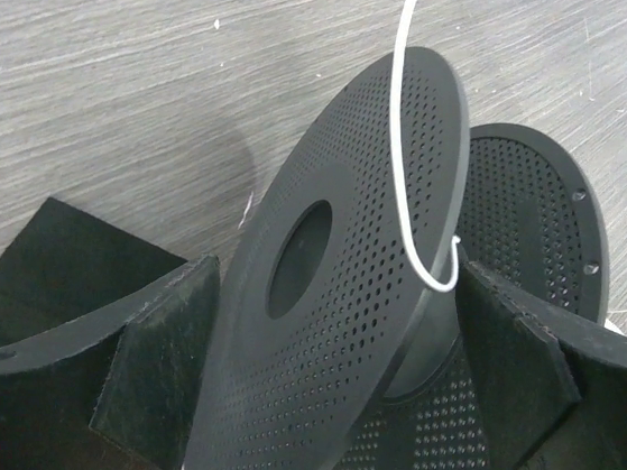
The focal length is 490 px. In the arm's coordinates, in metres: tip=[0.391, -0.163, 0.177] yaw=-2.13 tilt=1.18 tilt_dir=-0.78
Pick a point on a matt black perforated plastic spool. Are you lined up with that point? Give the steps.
Matt black perforated plastic spool: at (300, 367)
Going straight down, the gripper lands at: (255, 290)
Error right in the image ≈ -0.004 m
Error up in the image ≈ -0.030 m
Image right, in the arm's axes = (cos(yaw), sin(yaw)) = (cos(-2.13), sin(-2.13)) = (-0.531, -0.848)
Image up, in the arm's axes = (-sin(yaw), cos(yaw)) = (0.848, -0.531)
Move = error right × image right + error up × image up = -0.004 × (-0.531, -0.848) + (-0.030) × (0.848, -0.531) = (-0.023, 0.019) m
Target = tip + move = (0.391, -0.163) + (-0.023, 0.019) = (0.368, -0.144) m
Distance to move = √((-0.023)² + 0.019²) = 0.030 m
Lined up (within 0.02 m)? 0.030 ≥ 0.02, so no
